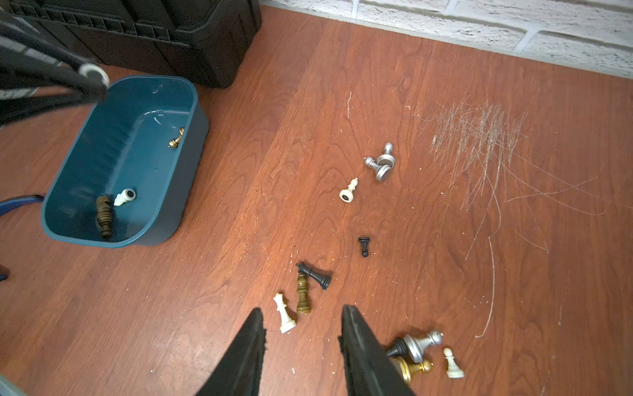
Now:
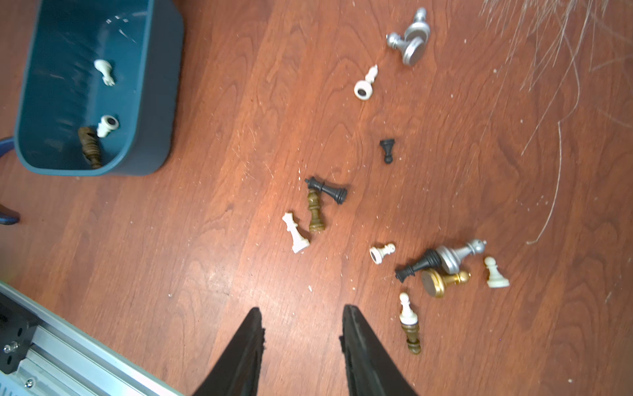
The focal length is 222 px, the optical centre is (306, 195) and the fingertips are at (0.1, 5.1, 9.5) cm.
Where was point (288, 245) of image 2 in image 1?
[276, 325]
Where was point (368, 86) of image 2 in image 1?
[350, 194]
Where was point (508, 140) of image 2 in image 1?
[454, 247]
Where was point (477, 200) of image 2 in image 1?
[435, 295]
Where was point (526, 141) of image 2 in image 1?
[468, 249]
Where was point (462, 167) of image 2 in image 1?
[422, 266]
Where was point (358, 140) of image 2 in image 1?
[341, 234]
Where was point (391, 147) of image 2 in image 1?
[367, 243]
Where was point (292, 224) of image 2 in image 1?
[282, 305]
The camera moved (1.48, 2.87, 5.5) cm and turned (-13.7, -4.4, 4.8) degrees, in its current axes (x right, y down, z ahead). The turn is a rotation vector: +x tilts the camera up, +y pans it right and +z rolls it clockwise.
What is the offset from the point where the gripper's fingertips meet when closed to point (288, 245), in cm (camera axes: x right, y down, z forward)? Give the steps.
Match in image 1: (276, 325)
Lens distortion: small, but non-square pixels can throw off triangulation
Depth: about 24.9 cm
Right of the camera: about -2.1 cm
Down from the camera: about 5.3 cm
Offset = (right, down, depth) - fingertips = (-2.1, 5.3, 24.9) - (0.1, 5.1, 9.5) = (-2.2, 0.2, 15.4) cm
Would closing now pinch that exact spot? no
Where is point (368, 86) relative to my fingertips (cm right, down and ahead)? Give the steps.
Match in image 1: (350, 194)
Lens distortion: small, but non-square pixels can throw off triangulation
Depth: about 24.0 cm
Right of the camera: about 6.8 cm
Down from the camera: about -11.0 cm
Offset = (right, down, depth) - fingertips = (6.8, -11.0, 24.0) - (0.1, 5.1, 9.5) = (6.7, -16.1, 14.5) cm
Would closing now pinch that exact spot? no
